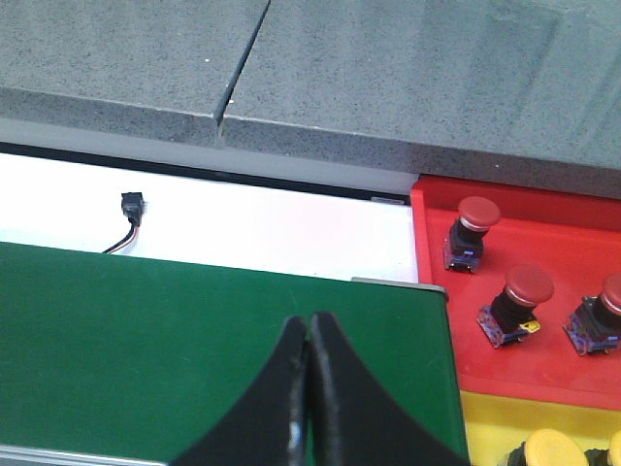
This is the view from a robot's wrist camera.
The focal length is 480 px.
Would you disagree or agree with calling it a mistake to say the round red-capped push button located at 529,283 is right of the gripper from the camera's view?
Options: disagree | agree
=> disagree
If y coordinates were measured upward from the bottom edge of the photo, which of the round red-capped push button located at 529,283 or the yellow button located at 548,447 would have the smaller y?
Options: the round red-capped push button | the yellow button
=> the yellow button
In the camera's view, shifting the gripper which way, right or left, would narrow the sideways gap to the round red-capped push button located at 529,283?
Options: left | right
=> right
